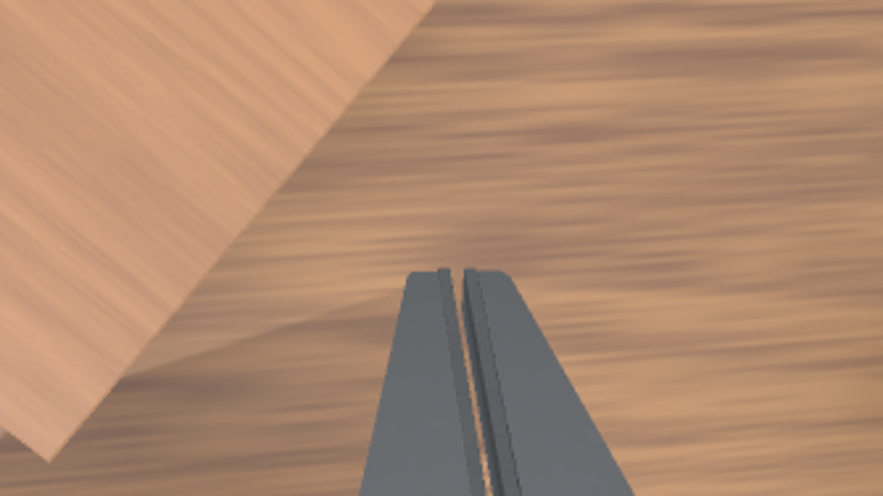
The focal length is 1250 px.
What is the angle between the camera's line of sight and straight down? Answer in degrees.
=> 16
